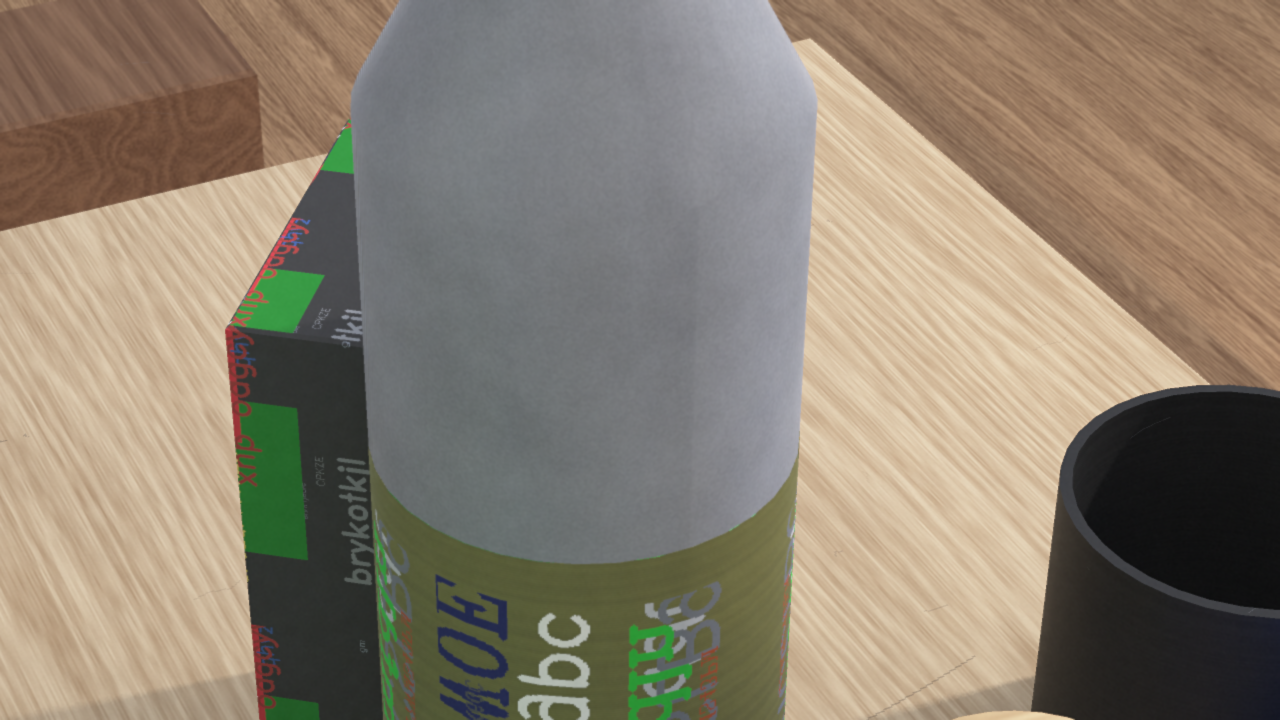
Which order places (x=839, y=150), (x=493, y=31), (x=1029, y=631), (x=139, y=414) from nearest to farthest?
(x=493, y=31) < (x=1029, y=631) < (x=139, y=414) < (x=839, y=150)

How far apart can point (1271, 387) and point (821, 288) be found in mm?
1600

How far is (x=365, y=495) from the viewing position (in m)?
0.60

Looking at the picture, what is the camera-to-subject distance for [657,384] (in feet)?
1.69

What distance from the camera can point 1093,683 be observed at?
2.197 feet

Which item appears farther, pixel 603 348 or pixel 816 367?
pixel 816 367

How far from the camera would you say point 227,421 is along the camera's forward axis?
837mm

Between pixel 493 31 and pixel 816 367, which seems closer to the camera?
pixel 493 31

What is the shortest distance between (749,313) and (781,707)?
0.384ft

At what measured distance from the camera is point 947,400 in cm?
85.0

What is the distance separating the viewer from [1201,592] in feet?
2.43

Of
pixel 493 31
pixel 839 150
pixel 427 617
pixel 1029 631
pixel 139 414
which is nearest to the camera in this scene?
pixel 493 31

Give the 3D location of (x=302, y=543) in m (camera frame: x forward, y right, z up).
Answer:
(0.616, -0.074, -0.040)

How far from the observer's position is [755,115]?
0.51m

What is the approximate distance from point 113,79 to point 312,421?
1573 millimetres

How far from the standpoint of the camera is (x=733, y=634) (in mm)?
563

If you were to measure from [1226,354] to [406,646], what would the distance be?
197.3cm

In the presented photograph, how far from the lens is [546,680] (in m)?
0.56

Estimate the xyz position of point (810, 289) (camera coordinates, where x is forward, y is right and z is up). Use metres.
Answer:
(0.899, 0.055, 0.023)

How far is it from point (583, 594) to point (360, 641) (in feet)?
0.34

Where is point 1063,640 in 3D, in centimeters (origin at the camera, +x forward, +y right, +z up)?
(67.8, 10.2, -6.8)

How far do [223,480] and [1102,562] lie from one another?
28.0 centimetres

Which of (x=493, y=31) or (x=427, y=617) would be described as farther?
(x=427, y=617)
